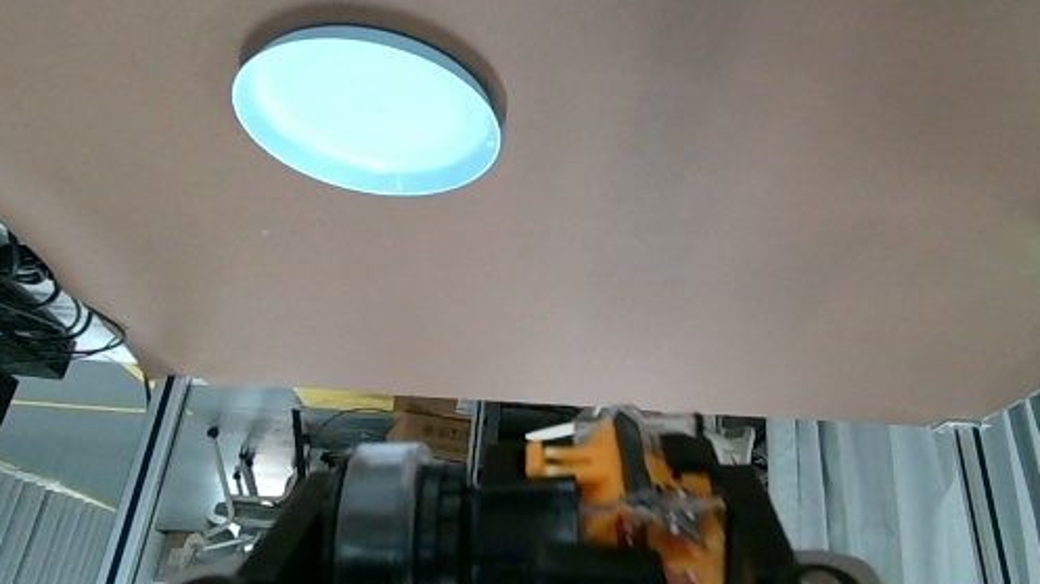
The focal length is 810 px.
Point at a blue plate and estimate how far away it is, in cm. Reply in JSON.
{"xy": [365, 107], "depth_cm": 58.3}
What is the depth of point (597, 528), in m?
0.128
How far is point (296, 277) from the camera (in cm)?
84.3
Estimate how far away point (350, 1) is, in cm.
49.3
